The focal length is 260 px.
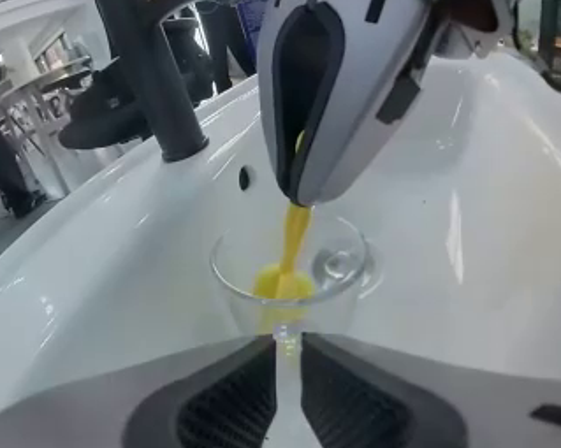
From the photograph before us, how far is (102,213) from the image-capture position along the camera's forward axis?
0.17 metres

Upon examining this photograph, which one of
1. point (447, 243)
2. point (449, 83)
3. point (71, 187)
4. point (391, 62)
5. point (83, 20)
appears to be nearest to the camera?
point (391, 62)

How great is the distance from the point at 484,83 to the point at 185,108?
34.8cm

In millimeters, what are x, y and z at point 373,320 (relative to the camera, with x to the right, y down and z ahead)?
(76, 81, 207)

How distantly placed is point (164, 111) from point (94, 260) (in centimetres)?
12.2

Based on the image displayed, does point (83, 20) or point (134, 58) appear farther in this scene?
point (83, 20)

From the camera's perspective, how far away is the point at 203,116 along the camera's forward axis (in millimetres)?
289

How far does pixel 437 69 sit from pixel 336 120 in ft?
1.08

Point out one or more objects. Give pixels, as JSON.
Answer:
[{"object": "brush", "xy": [285, 267]}]

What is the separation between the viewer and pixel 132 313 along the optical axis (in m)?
0.12

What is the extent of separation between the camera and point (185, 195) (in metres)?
0.18

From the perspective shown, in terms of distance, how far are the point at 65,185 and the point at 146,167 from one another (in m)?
1.82

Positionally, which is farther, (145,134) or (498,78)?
(145,134)

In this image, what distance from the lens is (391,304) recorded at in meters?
0.21

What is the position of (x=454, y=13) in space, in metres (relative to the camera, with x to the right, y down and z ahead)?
(0.072, -0.085, 0.076)

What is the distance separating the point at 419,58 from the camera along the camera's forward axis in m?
0.08

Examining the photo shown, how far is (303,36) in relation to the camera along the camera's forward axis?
0.11 meters

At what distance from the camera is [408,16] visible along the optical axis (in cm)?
6.4
